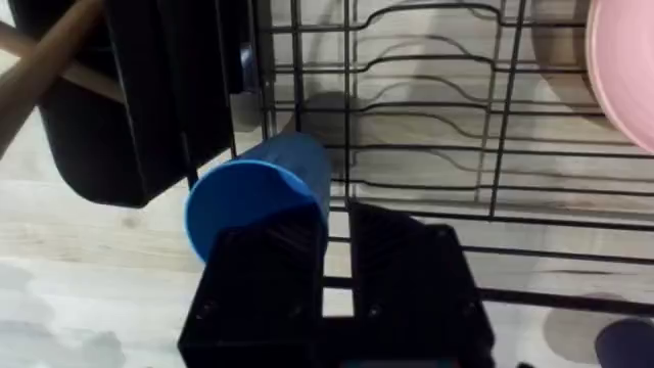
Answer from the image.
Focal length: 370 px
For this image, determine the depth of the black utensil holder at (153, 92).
about 7.3in
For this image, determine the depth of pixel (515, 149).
about 10.9in
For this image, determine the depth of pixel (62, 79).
about 7.4in
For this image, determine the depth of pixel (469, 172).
about 11.4in
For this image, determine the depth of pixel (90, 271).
about 15.5in
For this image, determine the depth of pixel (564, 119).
about 10.4in
